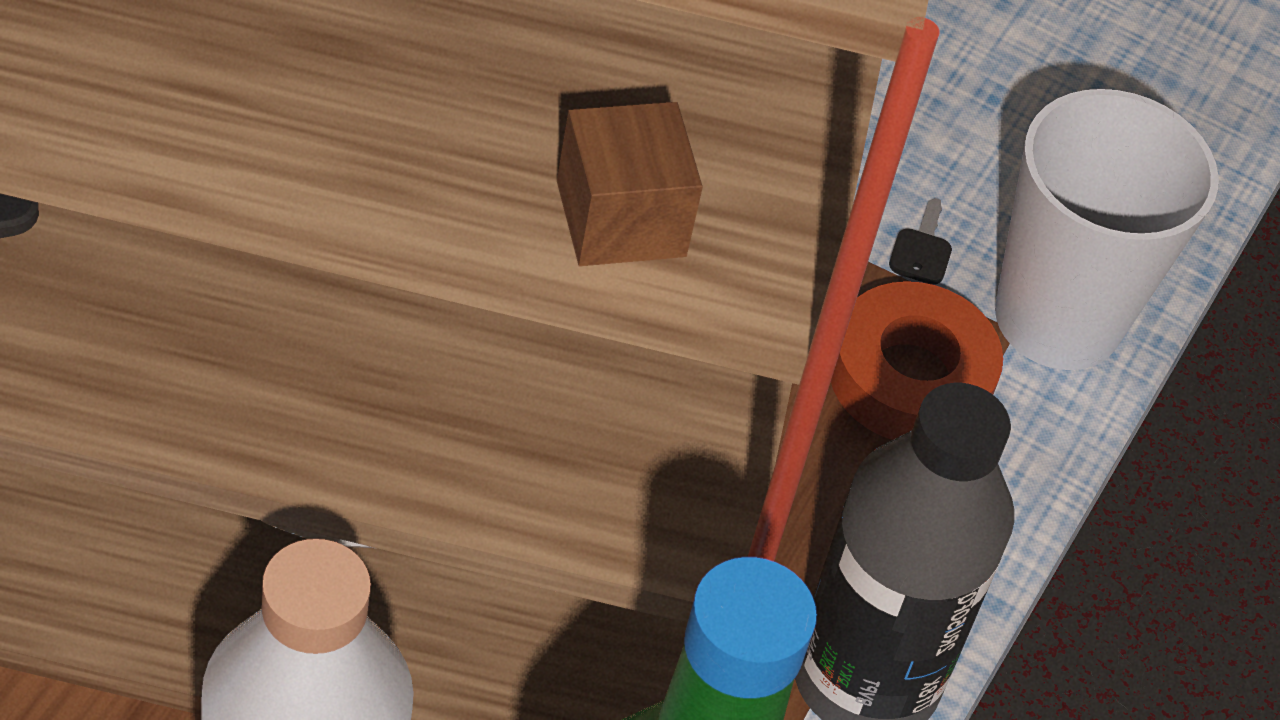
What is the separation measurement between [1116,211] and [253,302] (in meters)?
0.38

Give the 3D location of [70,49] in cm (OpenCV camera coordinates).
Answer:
(-16.1, -8.8, 80.5)

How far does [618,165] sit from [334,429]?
17.8 centimetres

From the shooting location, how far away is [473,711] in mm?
994

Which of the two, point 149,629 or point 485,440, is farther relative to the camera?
point 149,629

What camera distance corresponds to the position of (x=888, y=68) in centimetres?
122.5

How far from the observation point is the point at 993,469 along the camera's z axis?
919 millimetres

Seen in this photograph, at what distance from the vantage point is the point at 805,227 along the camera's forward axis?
801 mm

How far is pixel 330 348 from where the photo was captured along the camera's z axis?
3.008ft

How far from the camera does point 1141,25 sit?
1.26 meters

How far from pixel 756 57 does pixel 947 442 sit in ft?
0.49

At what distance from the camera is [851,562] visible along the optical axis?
956mm

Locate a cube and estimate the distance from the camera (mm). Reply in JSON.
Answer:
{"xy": [628, 183], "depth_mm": 761}

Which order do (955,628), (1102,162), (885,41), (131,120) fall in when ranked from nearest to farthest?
(885,41) < (131,120) < (955,628) < (1102,162)

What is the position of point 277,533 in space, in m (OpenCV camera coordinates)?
(-0.131, 0.063, 1.027)

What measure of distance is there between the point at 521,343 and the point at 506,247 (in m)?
0.15

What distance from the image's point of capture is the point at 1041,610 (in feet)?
6.90

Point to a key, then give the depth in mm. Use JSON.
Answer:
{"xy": [922, 249], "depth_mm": 1161}

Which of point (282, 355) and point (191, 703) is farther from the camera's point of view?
point (191, 703)
